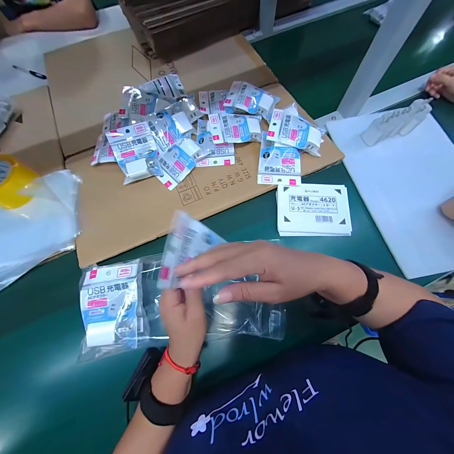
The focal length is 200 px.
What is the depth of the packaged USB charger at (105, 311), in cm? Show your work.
Opposite edges: (108, 265), (108, 355)
Actual span ≈ 15.7 cm
Span in the image = 355 − 265 = 90 px
Depth = focal length × actual span / span in the image = 200 × 15.7 / 90 = 34.9 cm
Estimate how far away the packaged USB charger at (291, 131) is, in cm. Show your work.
Opposite edges: (270, 122), (322, 140)
Actual span ≈ 13.0 cm
Span in the image = √((322 − 270)² + (140 − 122)²) = 55 px
Depth = focal length × actual span / span in the image = 200 × 13.0 / 55 = 47.3 cm
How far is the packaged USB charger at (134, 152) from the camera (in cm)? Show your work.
Opposite edges: (127, 125), (142, 179)
Actual span ≈ 13.0 cm
Span in the image = √((142 − 127)² + (179 − 125)²) = 56 px
Depth = focal length × actual span / span in the image = 200 × 13.0 / 56 = 46.4 cm
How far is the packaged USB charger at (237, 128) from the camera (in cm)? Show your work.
Opposite edges: (209, 127), (260, 126)
Actual span ≈ 12.7 cm
Span in the image = √((260 − 209)² + (127 − 126)²) = 51 px
Depth = focal length × actual span / span in the image = 200 × 12.7 / 51 = 49.8 cm
